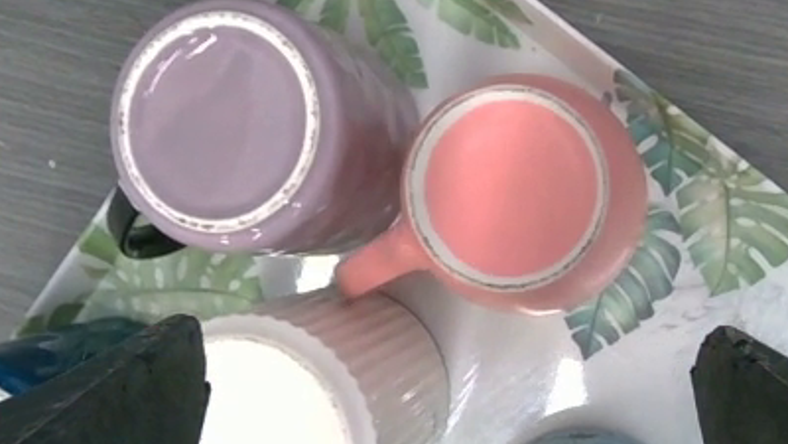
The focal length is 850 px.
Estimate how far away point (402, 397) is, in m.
0.29
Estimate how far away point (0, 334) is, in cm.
39.1
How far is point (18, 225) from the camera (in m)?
0.39
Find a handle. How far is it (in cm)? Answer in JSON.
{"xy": [123, 212], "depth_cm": 29.6}
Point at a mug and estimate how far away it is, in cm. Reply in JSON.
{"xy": [525, 182], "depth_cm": 23.4}
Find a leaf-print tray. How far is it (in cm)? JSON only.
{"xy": [743, 265], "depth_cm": 32.4}
